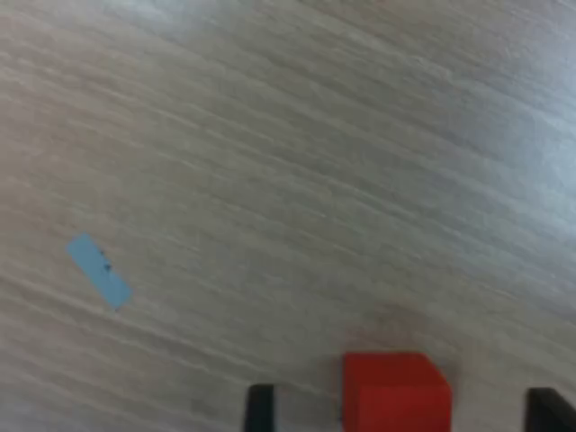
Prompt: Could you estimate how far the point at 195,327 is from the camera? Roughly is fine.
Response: The distance from the camera to the point at 195,327 comes out to 17cm.

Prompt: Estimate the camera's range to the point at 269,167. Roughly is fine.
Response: In this image, the depth of the point at 269,167 is roughly 16cm.

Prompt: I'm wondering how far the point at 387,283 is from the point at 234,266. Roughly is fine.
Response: Straight-line distance, the point at 234,266 to the point at 387,283: 5cm.

